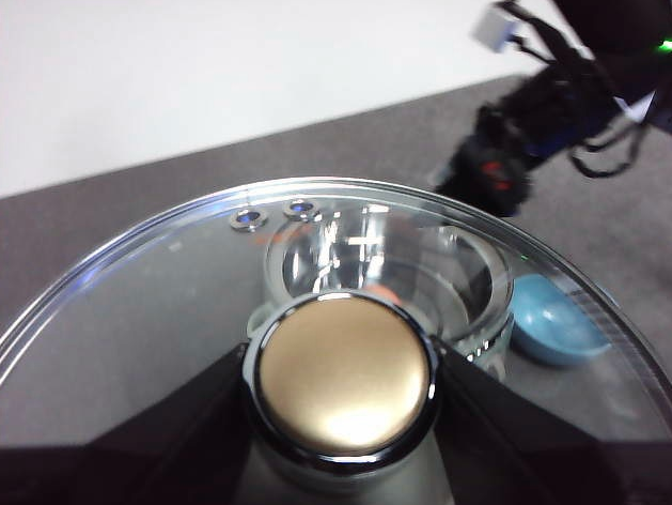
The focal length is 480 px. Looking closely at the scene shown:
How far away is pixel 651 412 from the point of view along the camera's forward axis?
0.446 feet

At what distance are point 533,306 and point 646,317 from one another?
6.55 inches

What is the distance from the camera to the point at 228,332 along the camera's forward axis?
168mm

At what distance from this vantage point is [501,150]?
397 mm

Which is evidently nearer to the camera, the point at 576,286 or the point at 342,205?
the point at 576,286

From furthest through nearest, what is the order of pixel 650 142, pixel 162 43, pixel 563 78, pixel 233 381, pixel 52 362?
pixel 650 142, pixel 162 43, pixel 563 78, pixel 52 362, pixel 233 381

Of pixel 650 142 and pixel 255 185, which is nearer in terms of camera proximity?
pixel 255 185

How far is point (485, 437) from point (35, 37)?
0.784 metres

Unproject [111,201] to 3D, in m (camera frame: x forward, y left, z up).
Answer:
(0.752, 0.344, 0.078)

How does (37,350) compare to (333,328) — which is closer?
(333,328)

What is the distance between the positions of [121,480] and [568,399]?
0.534 m

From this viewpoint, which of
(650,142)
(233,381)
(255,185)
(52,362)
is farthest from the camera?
(650,142)

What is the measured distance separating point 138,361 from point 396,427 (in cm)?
9.9

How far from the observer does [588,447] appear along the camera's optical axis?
0.061m

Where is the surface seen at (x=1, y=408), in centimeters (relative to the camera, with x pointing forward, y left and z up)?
(14.1, 9.7, -4.5)

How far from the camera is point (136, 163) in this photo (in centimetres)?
83.5

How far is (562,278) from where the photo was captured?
0.170 metres

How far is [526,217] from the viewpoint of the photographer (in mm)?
727

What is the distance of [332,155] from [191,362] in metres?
0.733

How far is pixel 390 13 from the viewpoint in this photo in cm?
91.3

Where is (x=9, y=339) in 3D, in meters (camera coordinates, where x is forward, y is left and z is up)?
(0.150, 0.100, -0.027)

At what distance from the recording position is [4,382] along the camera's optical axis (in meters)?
0.145

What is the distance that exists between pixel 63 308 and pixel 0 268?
59.6 centimetres
